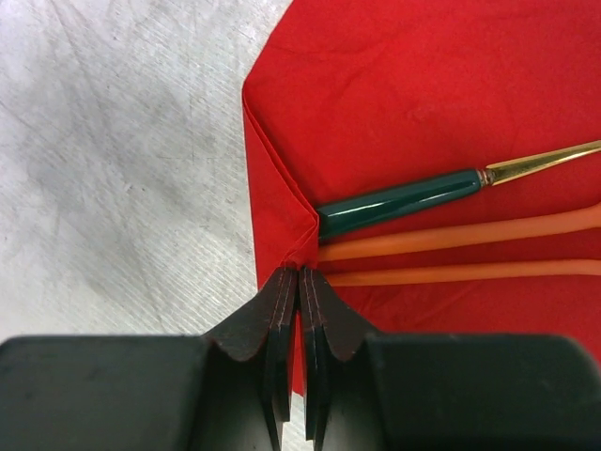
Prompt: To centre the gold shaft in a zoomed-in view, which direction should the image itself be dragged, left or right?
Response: Left

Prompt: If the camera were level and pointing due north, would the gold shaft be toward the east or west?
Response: East

